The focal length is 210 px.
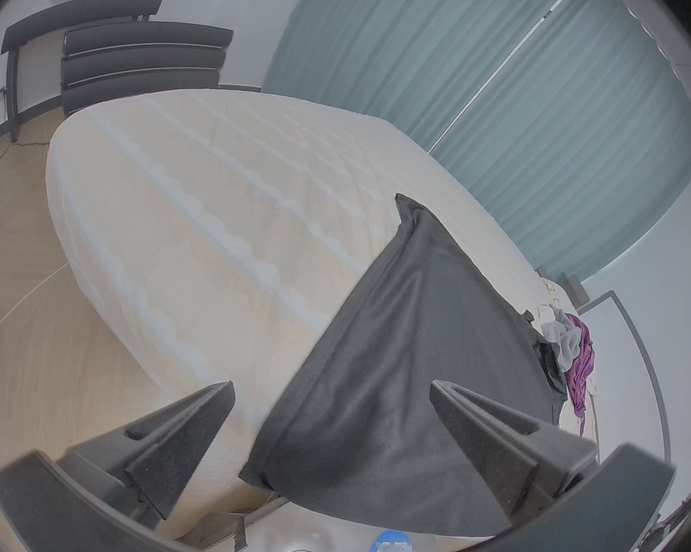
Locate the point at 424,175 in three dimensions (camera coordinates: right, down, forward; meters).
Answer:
(0.253, -0.321, 0.629)

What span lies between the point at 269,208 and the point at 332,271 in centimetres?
8.3

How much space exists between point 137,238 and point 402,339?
0.220 meters

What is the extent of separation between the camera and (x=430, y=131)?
1.307m

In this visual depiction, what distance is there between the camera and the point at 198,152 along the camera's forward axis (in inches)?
6.94

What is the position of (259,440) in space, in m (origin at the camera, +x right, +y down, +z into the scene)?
(-0.047, 0.092, 0.094)

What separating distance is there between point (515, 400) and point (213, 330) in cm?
37.9

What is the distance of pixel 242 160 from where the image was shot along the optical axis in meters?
0.205

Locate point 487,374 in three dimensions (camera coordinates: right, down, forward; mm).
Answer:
(179, 121, 224)

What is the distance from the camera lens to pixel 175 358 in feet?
0.331

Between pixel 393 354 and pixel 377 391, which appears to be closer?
pixel 377 391

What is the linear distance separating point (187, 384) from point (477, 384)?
0.887 ft

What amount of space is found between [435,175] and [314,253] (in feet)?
2.555

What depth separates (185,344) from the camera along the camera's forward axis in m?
0.104

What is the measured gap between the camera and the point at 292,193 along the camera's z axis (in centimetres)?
21.4

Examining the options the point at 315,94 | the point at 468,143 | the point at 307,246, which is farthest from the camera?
the point at 315,94

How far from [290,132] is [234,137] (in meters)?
0.119

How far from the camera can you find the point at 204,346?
0.351ft

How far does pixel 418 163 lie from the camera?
0.713 metres

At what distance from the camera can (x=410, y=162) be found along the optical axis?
0.648 m

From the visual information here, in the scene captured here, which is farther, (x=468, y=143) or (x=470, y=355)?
(x=468, y=143)

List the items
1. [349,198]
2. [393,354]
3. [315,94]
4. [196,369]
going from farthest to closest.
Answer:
[315,94] > [349,198] > [393,354] > [196,369]

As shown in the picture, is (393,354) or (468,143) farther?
(468,143)
